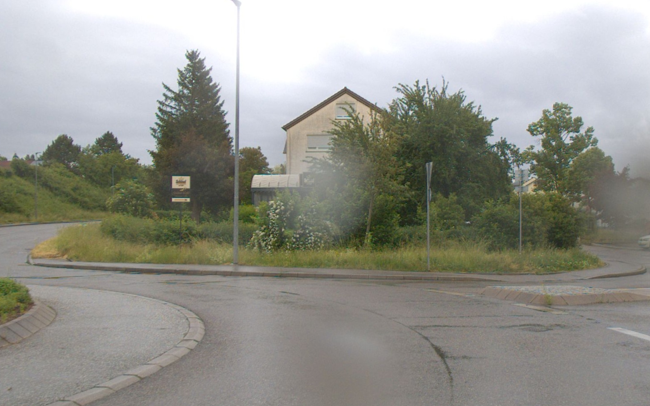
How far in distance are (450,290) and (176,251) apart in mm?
12307

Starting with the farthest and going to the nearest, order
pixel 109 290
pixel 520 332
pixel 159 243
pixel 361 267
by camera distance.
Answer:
1. pixel 159 243
2. pixel 361 267
3. pixel 109 290
4. pixel 520 332

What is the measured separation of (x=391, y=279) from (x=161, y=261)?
29.0 feet

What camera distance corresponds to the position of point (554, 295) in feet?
44.2

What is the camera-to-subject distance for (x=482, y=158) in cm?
3553

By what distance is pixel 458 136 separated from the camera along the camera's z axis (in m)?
32.5

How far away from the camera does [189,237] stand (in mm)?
27914

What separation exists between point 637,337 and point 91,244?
78.5 feet

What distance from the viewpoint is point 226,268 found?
834 inches

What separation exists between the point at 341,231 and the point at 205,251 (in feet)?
26.3

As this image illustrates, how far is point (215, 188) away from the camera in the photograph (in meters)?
54.2

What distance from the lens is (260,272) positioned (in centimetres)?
2072

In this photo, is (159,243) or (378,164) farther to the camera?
(159,243)

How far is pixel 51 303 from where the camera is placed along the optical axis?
11573 mm

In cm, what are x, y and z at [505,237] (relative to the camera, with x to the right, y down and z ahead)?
(724, 133, 2840)

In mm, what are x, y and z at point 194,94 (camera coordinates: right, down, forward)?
(-14426, -11515, 80962)

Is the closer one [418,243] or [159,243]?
[418,243]

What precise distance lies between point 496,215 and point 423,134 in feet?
19.8

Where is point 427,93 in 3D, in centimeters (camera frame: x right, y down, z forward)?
(488, -495, 3396)

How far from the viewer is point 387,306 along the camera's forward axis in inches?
480

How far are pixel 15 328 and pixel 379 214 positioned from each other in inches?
778

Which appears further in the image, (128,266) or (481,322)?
(128,266)

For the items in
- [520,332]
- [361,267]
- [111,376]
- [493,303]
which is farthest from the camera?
[361,267]
